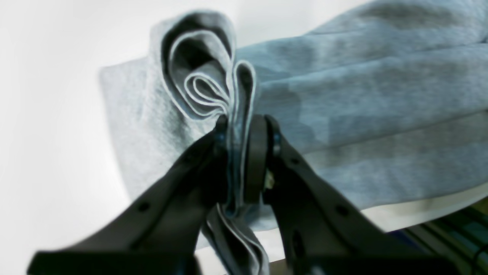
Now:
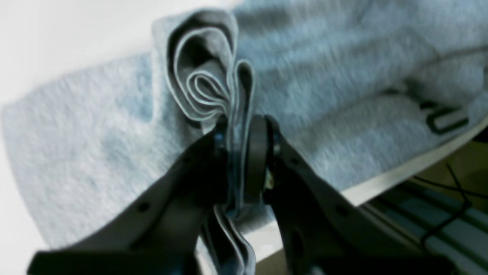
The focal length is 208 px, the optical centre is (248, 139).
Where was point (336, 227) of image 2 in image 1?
on the gripper
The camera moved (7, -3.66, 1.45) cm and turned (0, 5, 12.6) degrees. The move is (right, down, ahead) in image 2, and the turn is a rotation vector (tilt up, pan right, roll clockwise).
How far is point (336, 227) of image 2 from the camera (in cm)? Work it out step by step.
In image 1: it moves with the camera, so can't triangulate
Estimated depth: about 5.7 cm
